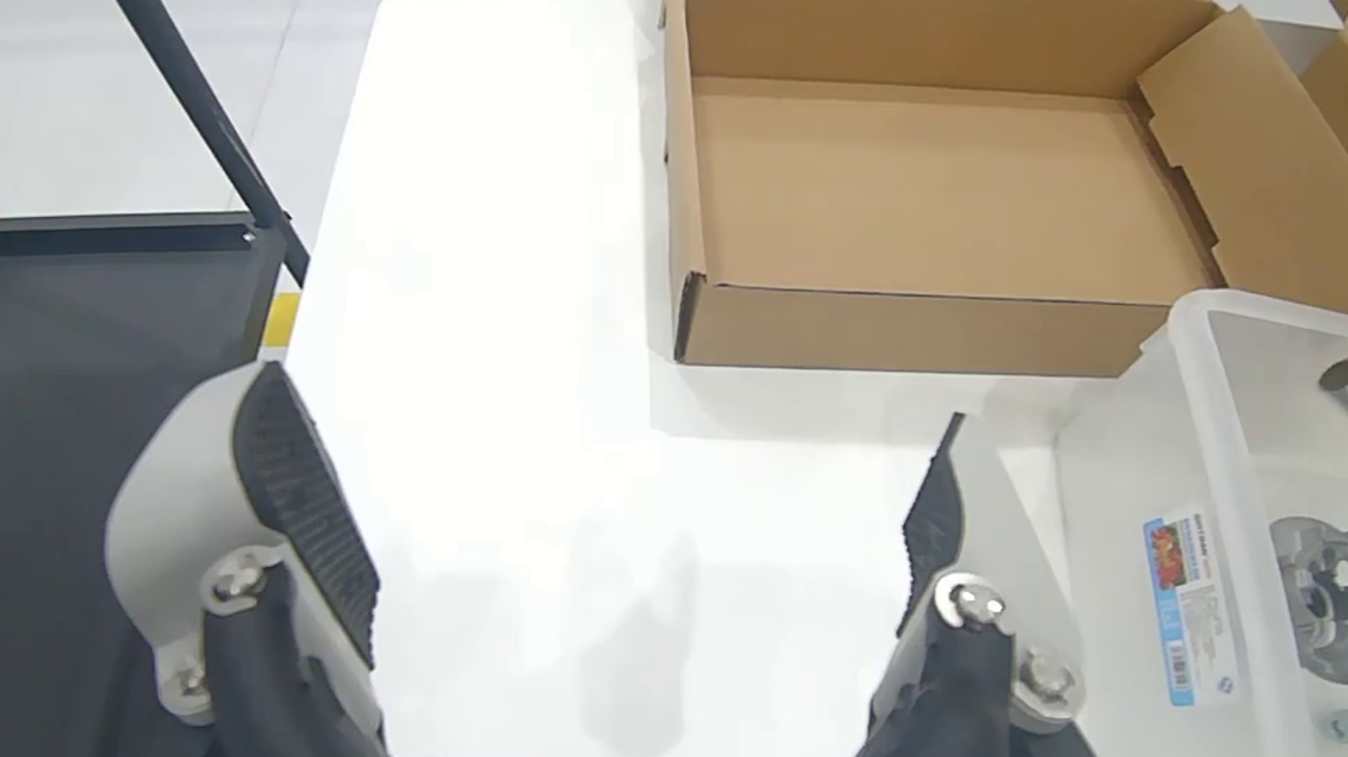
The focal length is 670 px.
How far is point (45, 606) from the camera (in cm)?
42.4
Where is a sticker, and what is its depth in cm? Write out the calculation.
Pixel: (1180, 556)
Endpoints: (1176, 513), (1208, 704)
Size in pixels = sqrt((1208 - 1176)^2 + (704 - 513)^2) = 194 px
Real size ≈ 6.0 cm
Distance from the camera = focal length * real size / size in pixels = 670 * 6.0 / 194 = 20.7 cm
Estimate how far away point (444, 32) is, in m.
0.42
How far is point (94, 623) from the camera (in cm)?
41.7
